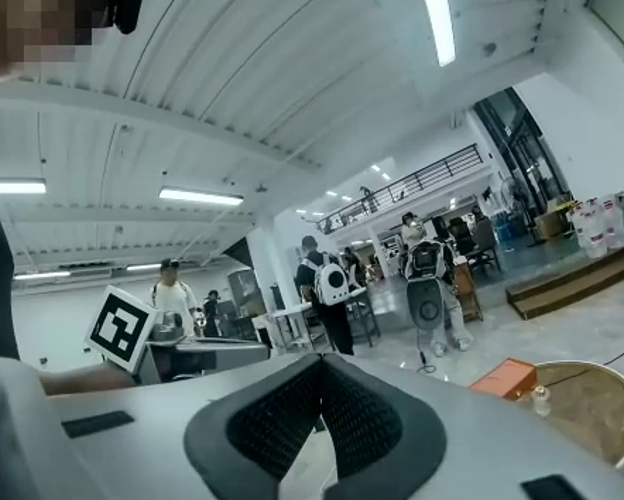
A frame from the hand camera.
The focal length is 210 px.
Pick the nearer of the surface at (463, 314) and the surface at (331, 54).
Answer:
surface at (331, 54)
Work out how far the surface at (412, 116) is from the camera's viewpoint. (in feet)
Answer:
8.3
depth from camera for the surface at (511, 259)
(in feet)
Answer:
9.5
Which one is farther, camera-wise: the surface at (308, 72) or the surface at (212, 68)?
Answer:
surface at (308, 72)
